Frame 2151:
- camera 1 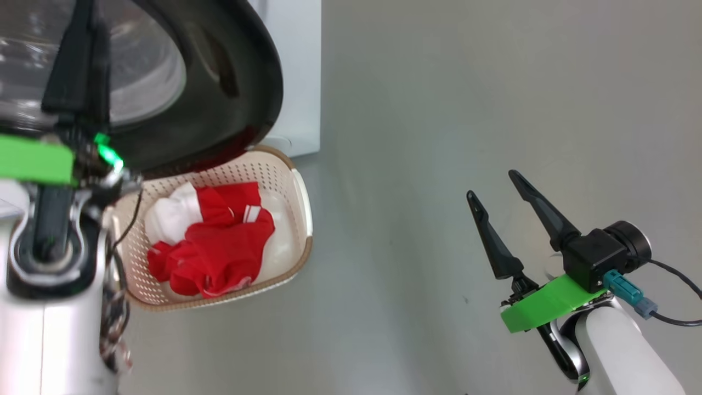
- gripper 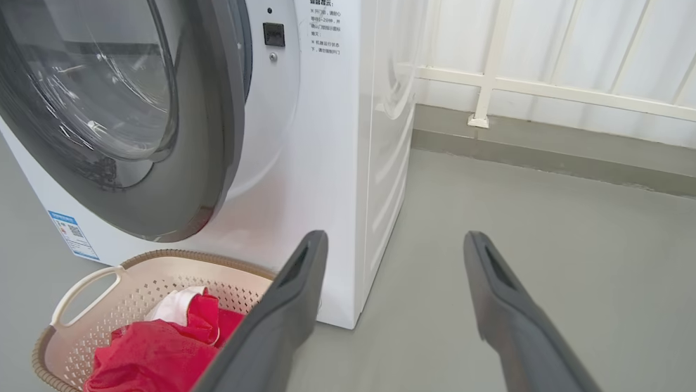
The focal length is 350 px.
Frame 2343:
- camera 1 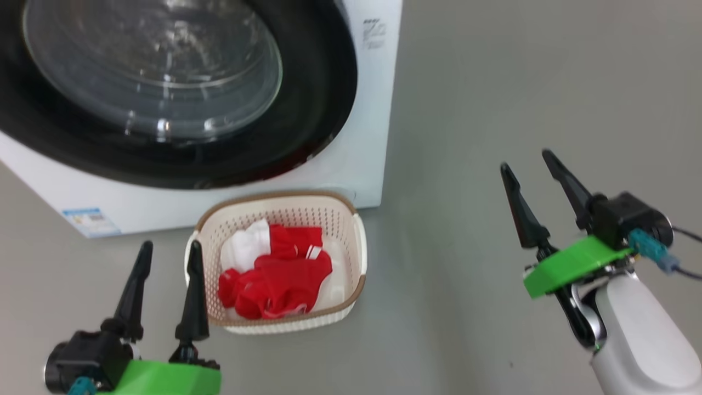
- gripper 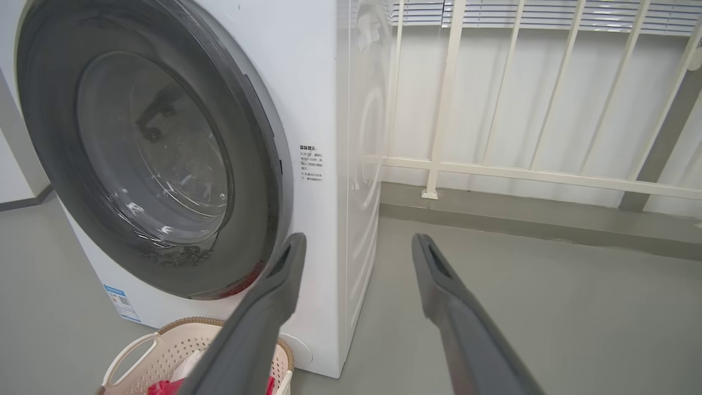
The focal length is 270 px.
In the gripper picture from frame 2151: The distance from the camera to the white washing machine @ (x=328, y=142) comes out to 380 millimeters.
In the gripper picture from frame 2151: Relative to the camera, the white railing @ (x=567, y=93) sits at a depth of 1003 millimeters.
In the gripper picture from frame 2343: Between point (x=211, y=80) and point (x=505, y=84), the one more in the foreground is point (x=211, y=80).
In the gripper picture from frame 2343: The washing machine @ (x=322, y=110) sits 311 millimeters from the camera.
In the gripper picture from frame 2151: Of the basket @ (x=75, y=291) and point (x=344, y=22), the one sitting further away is the basket @ (x=75, y=291).
